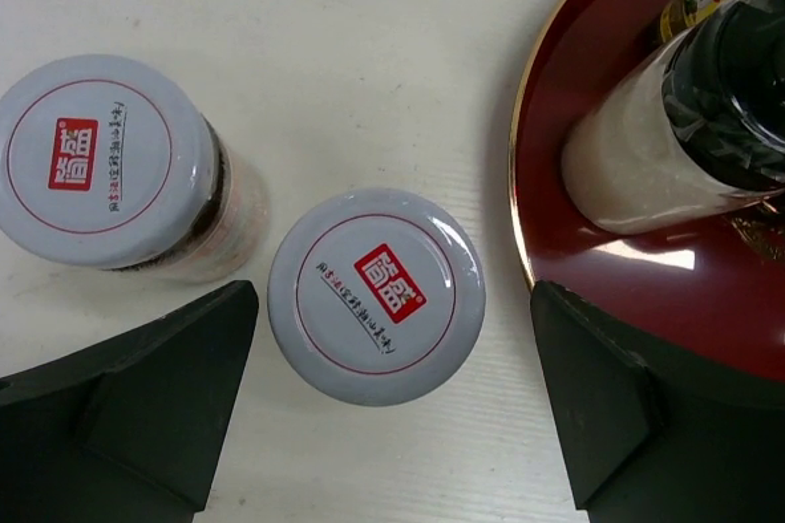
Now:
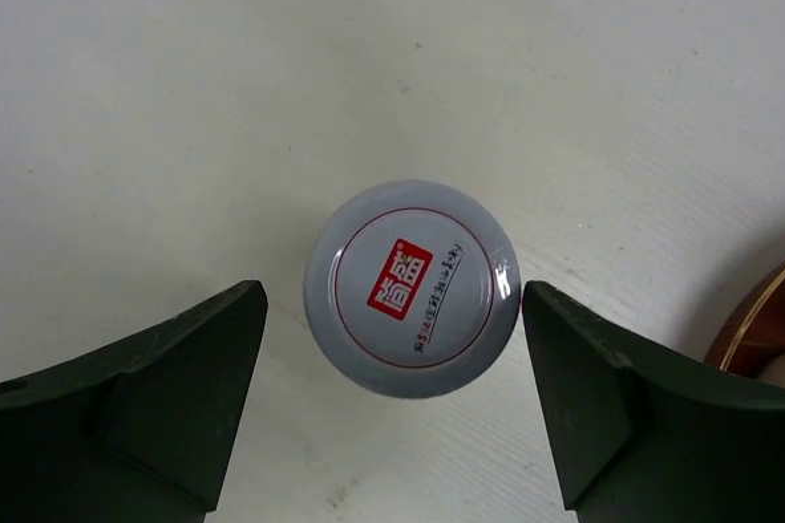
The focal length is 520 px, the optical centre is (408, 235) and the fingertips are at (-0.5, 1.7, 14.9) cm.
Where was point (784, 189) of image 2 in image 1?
out of view
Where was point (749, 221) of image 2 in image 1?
[511, 13]
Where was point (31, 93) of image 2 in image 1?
out of view
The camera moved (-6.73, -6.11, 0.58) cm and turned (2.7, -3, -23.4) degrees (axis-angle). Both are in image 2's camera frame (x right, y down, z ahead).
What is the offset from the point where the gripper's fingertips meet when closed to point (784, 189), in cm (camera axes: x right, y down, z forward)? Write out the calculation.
In image 1: out of view, so can't triangulate
Depth by eye ≈ 26.2 cm
Right of the camera ≈ 19.2 cm
Down from the camera ≈ -2.4 cm
Offset = (right, down, depth) - fingertips = (19.2, -2.4, 26.2) - (-0.5, 1.7, 14.9) = (19.7, -4.1, 11.3) cm
Would the fingertips close on that exact spot? no
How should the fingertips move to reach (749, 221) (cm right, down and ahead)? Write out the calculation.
In image 1: (511, 13)
Lens distortion: small
Without the rotation = (511, 13) rotated by (-2.7, 3, 23.4) degrees = (612, 102)
Parallax in x = 612 - 749 = -137 px
Pixels from centre = 612 - 408 = 204 px
Depth = (focal length · move right - pixels from centre · move ahead) / parallax = (520 · (-6.73) - 204 · 0.58) / (-137) = (-3499.6 - 118.32) / (-137) = -3617.92 / (-137) = 26.4 cm
Right of the camera ≈ 17.6 cm
Down from the camera ≈ -0.8 cm
Offset = (right, down, depth) - fingertips = (17.6, -0.8, 26.4) - (-0.5, 1.7, 14.9) = (18.1, -2.5, 11.5) cm
Would the fingertips close on that exact spot? no
